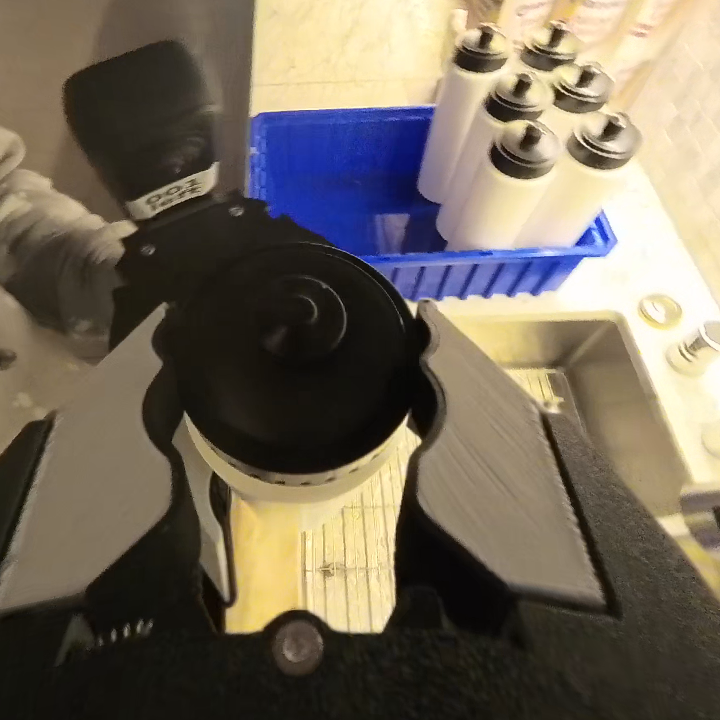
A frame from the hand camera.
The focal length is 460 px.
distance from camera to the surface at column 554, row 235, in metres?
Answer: ~0.558 m
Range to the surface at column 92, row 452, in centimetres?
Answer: ~7.6 cm
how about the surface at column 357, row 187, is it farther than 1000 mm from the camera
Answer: no
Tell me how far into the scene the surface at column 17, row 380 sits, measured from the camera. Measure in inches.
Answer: ~9.2 in
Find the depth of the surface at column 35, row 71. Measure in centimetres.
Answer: ~215.9 cm
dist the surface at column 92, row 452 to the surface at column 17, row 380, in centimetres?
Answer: ~21.3 cm
